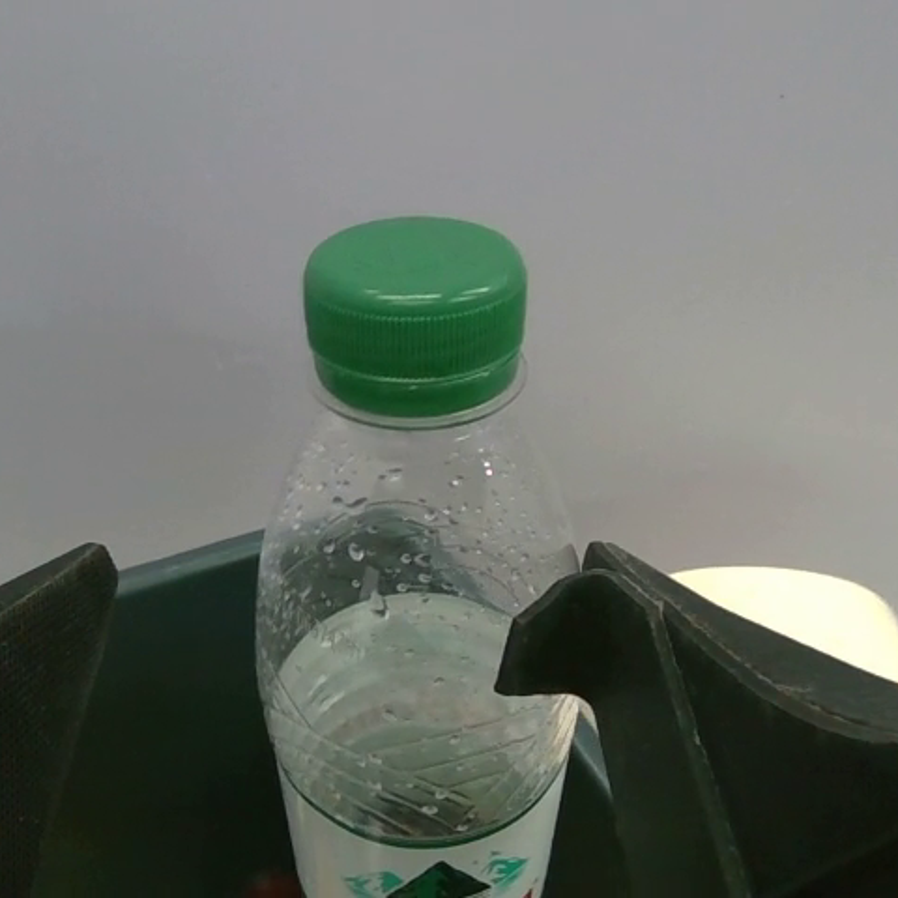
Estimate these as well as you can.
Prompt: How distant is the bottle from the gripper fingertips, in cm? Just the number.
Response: 2.7

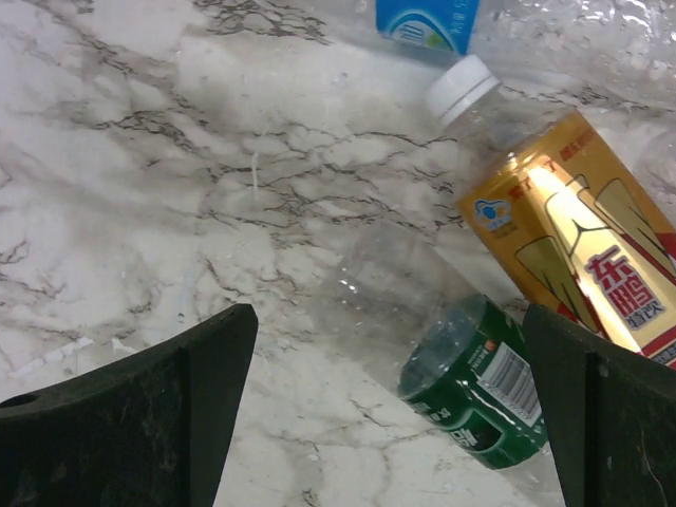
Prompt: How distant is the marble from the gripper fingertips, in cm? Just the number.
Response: 19.7

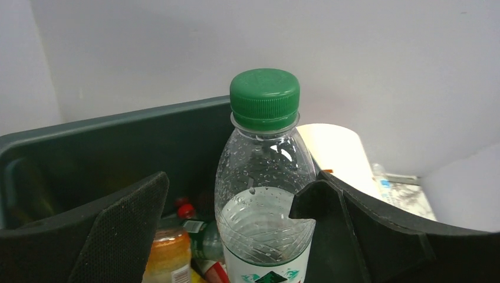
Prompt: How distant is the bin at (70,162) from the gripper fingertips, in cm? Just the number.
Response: 17.2

